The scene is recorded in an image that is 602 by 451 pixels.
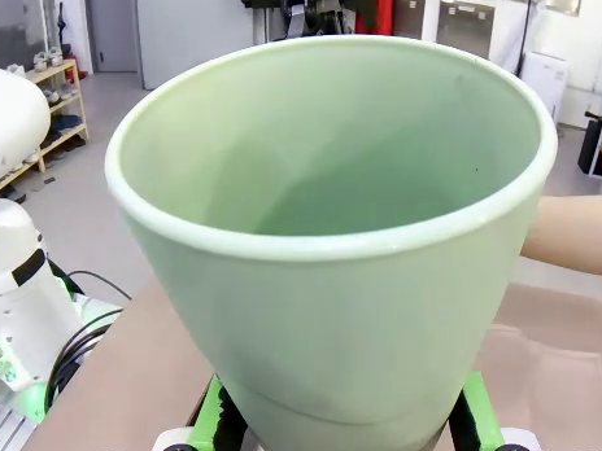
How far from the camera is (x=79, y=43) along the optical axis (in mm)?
4456

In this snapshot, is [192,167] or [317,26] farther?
[317,26]

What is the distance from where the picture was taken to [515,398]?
393 millimetres

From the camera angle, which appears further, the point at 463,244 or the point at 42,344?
the point at 42,344

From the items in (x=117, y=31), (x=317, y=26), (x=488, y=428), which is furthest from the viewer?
(x=117, y=31)

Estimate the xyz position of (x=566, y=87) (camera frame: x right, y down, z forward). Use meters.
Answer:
(2.113, -1.159, 3.275)

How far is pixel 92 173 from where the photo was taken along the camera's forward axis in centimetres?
270.5

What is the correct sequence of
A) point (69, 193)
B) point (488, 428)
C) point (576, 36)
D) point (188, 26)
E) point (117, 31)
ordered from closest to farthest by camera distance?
point (488, 428), point (69, 193), point (576, 36), point (188, 26), point (117, 31)

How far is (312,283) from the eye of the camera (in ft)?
0.187

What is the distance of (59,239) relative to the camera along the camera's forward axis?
2.119 m

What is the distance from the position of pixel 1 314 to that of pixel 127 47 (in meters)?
4.621

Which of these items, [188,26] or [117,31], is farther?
[117,31]

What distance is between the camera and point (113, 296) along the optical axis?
1789 millimetres

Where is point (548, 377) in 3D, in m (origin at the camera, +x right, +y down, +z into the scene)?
(0.252, 0.155, 0.418)

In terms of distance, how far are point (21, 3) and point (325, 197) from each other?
3.421 meters

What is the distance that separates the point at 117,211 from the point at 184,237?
8.011 ft

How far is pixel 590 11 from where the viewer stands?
9.442ft

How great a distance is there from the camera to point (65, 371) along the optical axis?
568 mm

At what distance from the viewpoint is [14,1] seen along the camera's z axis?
97.42 inches

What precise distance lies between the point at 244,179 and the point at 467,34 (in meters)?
3.772

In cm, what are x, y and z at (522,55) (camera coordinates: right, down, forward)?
(167.6, -135.1, 319.9)

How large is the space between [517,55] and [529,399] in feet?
11.733

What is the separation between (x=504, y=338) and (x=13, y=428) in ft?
2.112
